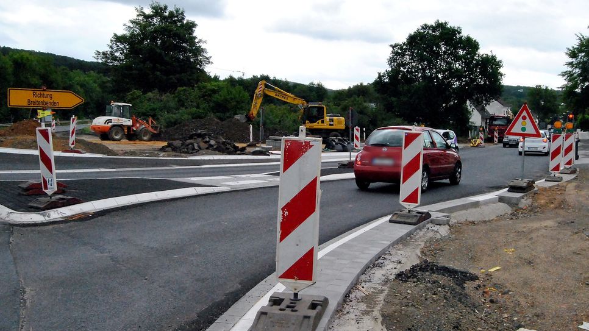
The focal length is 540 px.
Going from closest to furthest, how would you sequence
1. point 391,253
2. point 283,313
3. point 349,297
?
point 283,313, point 349,297, point 391,253

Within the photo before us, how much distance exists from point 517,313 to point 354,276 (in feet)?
5.01

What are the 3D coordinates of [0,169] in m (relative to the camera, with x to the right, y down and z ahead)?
(-9.99, 0.12, 18.25)

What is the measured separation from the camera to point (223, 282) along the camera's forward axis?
571cm

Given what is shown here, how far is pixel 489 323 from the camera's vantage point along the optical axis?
4.65 metres

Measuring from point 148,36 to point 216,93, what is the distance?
17.6 meters

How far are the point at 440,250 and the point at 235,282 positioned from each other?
10.1 ft

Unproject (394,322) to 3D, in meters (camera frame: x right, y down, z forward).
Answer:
(0.83, 1.30, 4.44)

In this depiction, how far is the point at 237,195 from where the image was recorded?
483 inches

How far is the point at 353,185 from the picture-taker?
50.1 feet

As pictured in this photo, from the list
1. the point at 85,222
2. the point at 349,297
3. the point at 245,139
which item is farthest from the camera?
the point at 245,139

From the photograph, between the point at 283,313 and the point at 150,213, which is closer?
the point at 283,313

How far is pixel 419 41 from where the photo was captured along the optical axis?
69000 millimetres

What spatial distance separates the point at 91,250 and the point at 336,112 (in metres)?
63.7

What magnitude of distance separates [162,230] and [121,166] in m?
14.0

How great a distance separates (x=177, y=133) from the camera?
43781 mm

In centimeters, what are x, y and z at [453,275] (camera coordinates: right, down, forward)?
(174, 121, 589)

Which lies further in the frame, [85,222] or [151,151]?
[151,151]

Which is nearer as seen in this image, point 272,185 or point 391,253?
point 391,253

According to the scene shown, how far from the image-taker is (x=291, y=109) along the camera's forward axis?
70.6 m

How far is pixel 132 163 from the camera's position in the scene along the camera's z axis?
22.3 m

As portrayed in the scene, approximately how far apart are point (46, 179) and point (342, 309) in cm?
713

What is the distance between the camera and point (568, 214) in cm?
984
